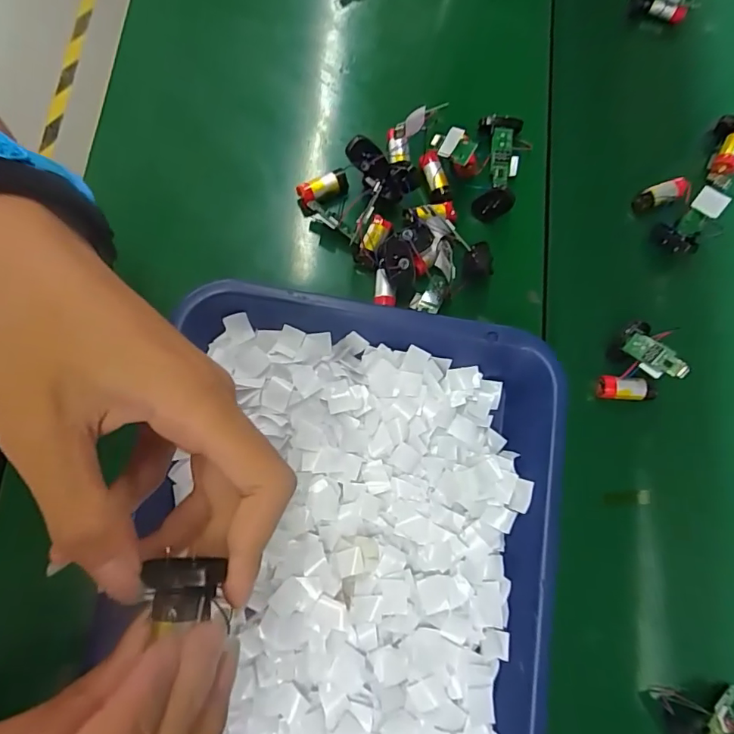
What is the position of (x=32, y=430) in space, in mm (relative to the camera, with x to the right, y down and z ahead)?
(-105, 20, 153)

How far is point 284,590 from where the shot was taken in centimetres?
28.5

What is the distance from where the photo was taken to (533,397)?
0.33 m

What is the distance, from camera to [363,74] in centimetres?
38.9

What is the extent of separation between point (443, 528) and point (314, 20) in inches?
15.41

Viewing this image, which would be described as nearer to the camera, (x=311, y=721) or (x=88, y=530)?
(x=88, y=530)

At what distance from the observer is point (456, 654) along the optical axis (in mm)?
290

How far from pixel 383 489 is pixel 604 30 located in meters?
0.45

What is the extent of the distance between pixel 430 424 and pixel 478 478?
4.5 cm

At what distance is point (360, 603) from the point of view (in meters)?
0.29

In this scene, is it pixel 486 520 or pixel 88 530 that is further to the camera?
pixel 486 520

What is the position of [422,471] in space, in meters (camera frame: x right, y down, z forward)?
(0.035, 0.066, 0.308)

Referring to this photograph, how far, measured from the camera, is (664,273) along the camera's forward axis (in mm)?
373

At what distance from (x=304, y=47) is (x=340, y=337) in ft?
0.79

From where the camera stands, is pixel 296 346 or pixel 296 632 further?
pixel 296 346

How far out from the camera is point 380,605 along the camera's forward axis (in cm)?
28.7

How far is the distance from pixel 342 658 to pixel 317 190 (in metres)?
0.30

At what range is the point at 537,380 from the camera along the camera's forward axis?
32.6 cm

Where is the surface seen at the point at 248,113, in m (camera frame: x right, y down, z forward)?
(-0.092, -0.197, 0.377)

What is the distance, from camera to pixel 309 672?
0.28 metres

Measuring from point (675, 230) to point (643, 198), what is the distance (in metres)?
0.03
